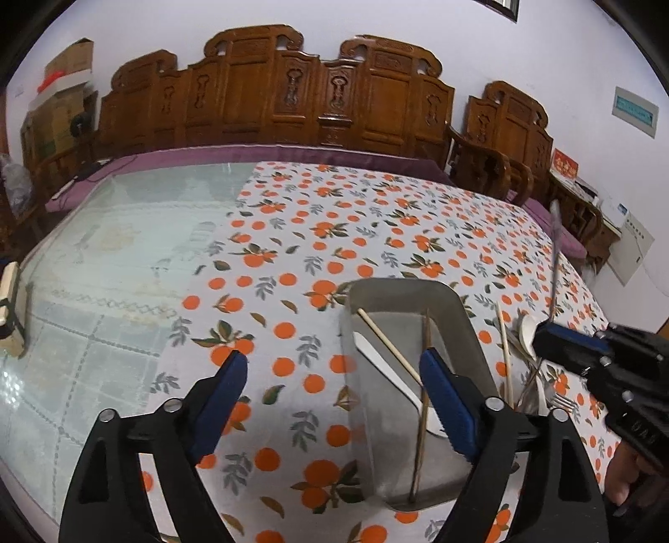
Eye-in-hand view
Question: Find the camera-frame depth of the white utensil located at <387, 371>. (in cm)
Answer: 23.5 cm.

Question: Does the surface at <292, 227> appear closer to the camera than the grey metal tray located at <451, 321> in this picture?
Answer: No.

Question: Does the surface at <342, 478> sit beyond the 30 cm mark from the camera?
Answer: No.

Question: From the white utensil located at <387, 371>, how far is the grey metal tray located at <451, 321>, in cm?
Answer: 9.1 cm.

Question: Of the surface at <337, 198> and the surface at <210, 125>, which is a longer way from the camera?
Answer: The surface at <210, 125>.

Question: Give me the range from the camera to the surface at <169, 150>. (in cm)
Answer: 101.5 cm.

